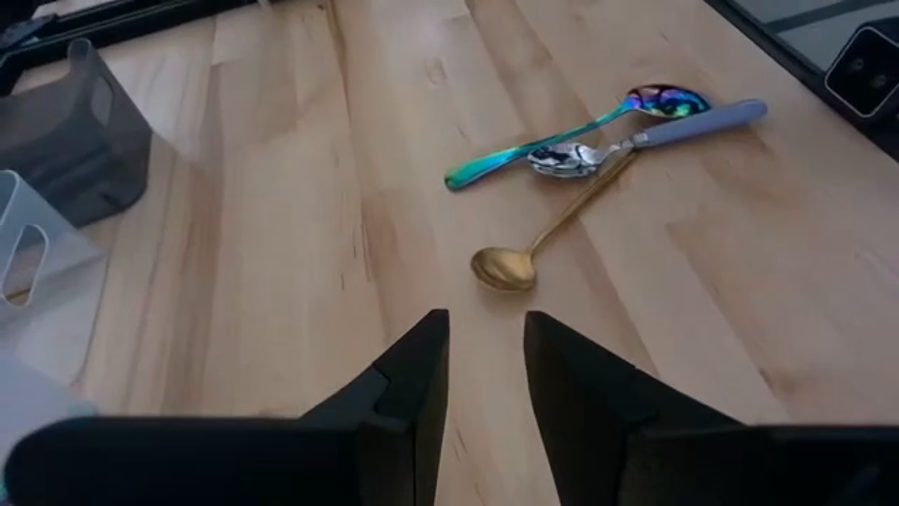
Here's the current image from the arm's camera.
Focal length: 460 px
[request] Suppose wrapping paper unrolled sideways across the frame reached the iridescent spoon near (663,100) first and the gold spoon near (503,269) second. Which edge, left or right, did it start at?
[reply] right
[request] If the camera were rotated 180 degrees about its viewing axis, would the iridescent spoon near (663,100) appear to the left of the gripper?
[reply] yes
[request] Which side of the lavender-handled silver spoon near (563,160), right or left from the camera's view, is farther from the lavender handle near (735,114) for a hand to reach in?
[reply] left
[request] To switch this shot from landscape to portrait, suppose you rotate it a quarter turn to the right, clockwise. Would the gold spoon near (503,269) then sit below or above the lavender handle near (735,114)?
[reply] above
